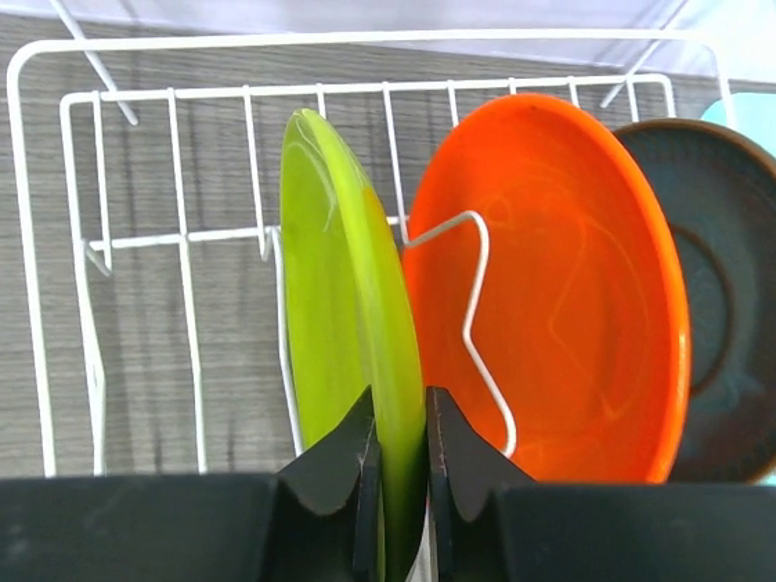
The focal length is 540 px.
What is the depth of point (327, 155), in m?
0.120
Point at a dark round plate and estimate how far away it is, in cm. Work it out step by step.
Position in the image: (755, 255)
Edge pixels: (714, 125), (768, 472)
Size in pixels = √((768 - 714)² + (472 - 125)²) = 351 px
Physical size ≈ 10.7 cm
Depth = focal length × physical size / size in pixels = 540 × 10.7 / 351 = 16.5 cm
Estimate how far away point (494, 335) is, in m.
0.182
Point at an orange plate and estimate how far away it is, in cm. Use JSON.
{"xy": [580, 332], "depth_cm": 15.1}
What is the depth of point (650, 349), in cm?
12.6
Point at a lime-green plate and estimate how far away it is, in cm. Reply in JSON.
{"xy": [378, 353], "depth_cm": 10.5}
